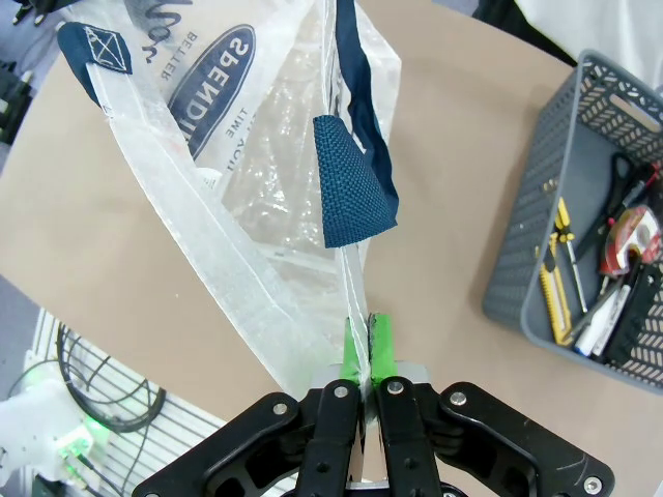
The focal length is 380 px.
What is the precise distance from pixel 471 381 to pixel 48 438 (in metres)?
0.66

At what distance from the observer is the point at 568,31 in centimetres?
35.8

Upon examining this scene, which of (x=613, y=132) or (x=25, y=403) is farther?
(x=25, y=403)

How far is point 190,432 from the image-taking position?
0.55 meters

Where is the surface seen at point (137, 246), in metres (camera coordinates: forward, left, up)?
(0.421, 0.240, 0.011)

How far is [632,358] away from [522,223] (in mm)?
236

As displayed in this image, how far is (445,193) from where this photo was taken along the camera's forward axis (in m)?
0.40

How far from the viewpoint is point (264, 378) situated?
1.324 ft

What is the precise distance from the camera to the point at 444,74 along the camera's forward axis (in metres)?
0.40

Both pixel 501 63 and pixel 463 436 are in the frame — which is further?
pixel 501 63

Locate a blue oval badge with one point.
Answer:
(211, 74)

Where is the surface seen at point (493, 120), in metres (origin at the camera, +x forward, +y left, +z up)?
(0.397, -0.191, 0.161)

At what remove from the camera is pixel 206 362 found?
40.9 centimetres

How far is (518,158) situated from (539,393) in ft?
0.92

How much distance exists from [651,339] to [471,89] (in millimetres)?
380

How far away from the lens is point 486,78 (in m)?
0.40

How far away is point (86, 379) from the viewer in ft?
1.83
